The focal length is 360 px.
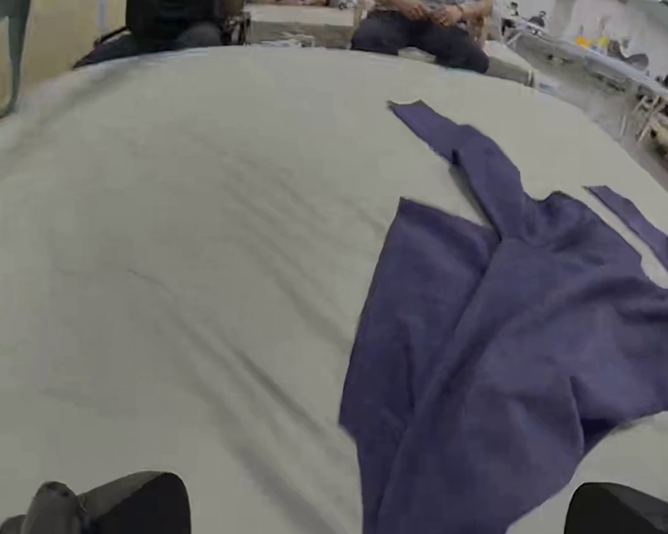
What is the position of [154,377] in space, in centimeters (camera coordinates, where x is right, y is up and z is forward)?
(-11.7, -6.6, 20.4)

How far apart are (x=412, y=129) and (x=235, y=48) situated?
0.658 m

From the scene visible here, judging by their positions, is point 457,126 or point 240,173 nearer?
point 240,173

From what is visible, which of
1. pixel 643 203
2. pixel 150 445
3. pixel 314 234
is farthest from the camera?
pixel 643 203

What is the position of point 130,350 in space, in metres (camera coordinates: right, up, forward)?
(-0.141, -0.052, 0.217)

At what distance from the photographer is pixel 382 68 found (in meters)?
0.714

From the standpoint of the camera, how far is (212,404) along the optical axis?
0.195 meters

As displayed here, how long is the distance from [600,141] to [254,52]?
82.6 centimetres

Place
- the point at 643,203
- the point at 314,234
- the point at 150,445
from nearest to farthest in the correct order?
the point at 150,445, the point at 314,234, the point at 643,203

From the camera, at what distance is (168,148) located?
413 mm

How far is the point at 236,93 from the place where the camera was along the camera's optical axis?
552mm

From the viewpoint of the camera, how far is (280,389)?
0.673ft

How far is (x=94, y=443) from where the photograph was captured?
0.170 meters

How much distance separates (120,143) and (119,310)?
319 mm

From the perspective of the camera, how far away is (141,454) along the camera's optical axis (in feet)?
0.557

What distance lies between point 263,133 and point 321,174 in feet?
0.425

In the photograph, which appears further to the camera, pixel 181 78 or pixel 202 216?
pixel 181 78

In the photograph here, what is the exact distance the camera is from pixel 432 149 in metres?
0.434

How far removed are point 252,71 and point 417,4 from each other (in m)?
0.972

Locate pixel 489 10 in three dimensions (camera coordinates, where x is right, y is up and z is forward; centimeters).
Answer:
(58.2, 108.1, 113.9)

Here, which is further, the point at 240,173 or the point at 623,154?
the point at 623,154

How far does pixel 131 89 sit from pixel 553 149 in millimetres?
801

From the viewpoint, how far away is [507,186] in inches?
14.73
